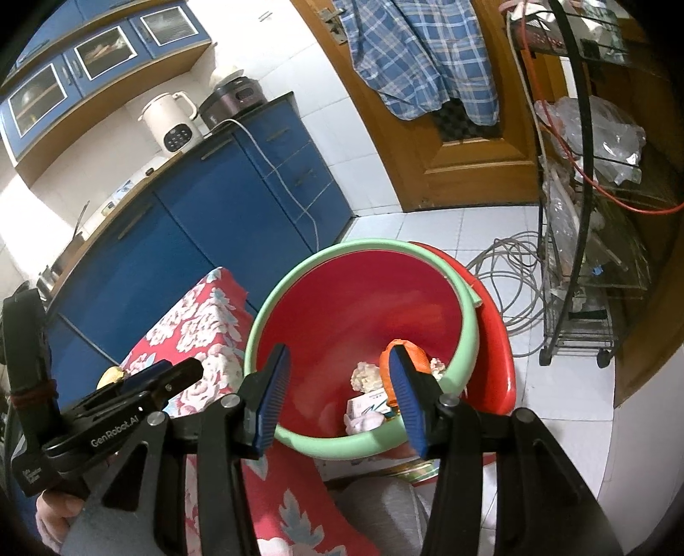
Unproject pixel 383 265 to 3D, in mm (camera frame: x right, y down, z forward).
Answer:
(54, -23, 327)

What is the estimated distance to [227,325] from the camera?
345mm

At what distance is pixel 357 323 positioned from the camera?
40.4 centimetres

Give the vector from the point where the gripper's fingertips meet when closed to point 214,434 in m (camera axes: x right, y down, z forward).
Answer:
(-0.036, 0.005, -0.071)

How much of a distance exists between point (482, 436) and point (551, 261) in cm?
73.7

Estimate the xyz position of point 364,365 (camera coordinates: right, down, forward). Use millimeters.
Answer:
(42, 140, 434)

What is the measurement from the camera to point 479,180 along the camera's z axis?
94.9 cm

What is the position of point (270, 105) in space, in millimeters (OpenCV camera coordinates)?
(-303, -773, 925)

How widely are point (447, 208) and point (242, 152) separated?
94.2 cm

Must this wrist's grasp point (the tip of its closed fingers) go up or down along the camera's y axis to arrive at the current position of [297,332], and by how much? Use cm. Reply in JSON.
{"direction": "down", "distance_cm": 3.0}

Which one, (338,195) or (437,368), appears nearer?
(437,368)

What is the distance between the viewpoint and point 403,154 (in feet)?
3.34

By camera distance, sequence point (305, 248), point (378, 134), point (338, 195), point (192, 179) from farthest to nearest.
point (338, 195), point (305, 248), point (378, 134), point (192, 179)

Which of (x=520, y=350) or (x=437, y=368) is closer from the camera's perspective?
(x=437, y=368)

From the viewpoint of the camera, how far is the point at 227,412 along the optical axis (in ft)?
0.22

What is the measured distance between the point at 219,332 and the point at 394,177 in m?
1.07

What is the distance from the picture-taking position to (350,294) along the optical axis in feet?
1.21

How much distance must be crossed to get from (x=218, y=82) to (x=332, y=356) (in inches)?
48.27

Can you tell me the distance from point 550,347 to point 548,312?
0.12 metres

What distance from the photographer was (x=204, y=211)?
30.42 inches

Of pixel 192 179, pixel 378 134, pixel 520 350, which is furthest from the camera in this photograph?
pixel 378 134

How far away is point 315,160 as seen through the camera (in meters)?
1.18

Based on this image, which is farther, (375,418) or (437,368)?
(437,368)

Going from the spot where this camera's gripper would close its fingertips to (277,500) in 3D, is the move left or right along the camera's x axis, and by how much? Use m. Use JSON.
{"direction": "left", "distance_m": 0.049}

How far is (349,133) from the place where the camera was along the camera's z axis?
106.7 cm

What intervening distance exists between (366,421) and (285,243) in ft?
2.83

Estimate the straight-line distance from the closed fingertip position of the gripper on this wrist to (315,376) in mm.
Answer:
276
